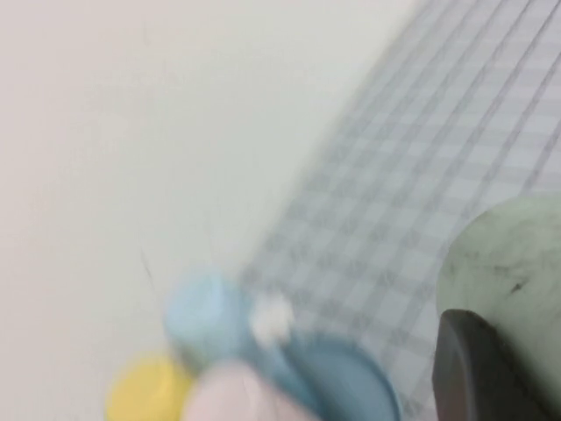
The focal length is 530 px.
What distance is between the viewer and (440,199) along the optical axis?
58.6 centimetres

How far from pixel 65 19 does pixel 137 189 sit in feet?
0.515

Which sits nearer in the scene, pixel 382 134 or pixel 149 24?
pixel 149 24

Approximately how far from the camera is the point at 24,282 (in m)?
0.449

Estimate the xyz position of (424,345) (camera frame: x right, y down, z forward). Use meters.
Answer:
(0.123, 0.112, 0.465)

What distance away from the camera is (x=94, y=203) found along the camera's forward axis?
1.584 feet

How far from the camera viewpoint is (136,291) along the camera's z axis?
0.522 m

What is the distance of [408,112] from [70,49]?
17.91 inches

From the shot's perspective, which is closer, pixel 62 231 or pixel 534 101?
pixel 62 231

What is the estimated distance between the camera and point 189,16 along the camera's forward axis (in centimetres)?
51.7

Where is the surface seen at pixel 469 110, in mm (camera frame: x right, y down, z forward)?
(236, -134, 678)

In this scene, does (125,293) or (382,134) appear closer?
(125,293)

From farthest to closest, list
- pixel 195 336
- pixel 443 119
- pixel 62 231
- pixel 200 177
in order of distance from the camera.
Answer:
pixel 443 119 > pixel 200 177 > pixel 62 231 > pixel 195 336

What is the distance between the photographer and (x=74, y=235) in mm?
473

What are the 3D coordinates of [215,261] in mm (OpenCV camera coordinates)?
(-74, 51, 588)

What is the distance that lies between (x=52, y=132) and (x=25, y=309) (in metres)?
0.150

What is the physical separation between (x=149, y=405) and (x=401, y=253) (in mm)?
301

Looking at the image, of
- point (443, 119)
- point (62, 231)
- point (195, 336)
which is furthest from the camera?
point (443, 119)

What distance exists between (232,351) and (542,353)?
0.301 m

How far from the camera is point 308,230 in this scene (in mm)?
660

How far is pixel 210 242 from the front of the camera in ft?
1.906

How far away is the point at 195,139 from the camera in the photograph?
55.0cm

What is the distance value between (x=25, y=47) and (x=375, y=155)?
0.431m
